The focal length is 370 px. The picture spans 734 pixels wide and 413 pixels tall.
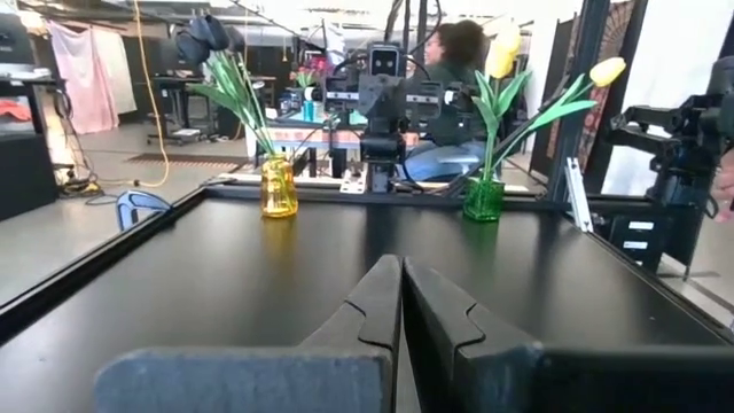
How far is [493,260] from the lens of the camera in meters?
0.533

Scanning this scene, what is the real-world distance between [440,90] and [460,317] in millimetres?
565

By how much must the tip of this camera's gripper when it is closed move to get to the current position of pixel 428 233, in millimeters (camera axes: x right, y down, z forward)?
(88, 21, 513)

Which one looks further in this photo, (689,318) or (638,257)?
(638,257)

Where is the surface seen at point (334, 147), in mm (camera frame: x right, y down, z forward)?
(-166, -293, 1754)

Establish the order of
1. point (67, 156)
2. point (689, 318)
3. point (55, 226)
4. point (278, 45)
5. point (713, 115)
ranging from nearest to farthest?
point (689, 318)
point (713, 115)
point (55, 226)
point (67, 156)
point (278, 45)

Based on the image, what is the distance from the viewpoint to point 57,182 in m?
3.281

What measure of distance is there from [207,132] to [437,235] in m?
5.758

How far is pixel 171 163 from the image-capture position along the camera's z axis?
447.8 centimetres

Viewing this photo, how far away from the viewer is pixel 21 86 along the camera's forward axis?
3.267 m

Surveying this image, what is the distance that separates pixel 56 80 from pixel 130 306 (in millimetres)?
4366

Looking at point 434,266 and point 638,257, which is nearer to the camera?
point 434,266

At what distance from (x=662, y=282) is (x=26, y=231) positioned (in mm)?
3522

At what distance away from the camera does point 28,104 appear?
3.328 meters

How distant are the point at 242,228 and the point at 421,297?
58.1 cm

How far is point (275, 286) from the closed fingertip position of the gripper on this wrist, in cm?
37.4

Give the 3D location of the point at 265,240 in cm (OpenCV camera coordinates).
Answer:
(-16.2, 4.8, 58.0)

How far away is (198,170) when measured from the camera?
13.904 feet

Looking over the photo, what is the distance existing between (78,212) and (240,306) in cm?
336.9

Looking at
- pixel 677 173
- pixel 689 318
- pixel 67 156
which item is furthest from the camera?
pixel 67 156

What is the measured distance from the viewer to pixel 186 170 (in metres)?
4.234

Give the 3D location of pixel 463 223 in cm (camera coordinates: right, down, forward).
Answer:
(16.9, 2.4, 66.7)

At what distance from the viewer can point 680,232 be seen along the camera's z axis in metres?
0.762

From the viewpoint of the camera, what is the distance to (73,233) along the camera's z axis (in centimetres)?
259.2

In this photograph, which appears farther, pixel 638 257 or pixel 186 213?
pixel 638 257

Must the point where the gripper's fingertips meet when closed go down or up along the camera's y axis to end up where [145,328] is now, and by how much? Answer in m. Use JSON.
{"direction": "down", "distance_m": 0.101}

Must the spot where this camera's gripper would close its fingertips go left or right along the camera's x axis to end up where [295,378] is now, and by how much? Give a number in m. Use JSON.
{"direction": "left", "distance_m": 0.017}
